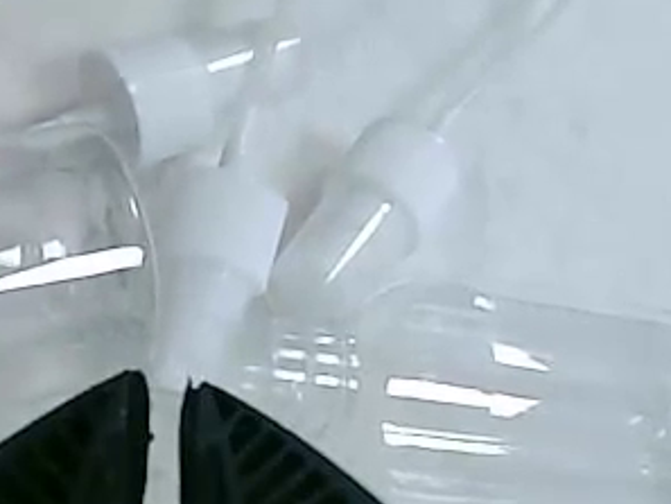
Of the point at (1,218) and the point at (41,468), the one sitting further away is the point at (1,218).
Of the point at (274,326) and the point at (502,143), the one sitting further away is the point at (502,143).
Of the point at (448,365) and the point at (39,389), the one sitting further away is the point at (448,365).
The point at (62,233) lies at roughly 19 cm from the camera.
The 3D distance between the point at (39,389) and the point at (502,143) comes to 12 cm.
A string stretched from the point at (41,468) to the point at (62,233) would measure 8 cm.
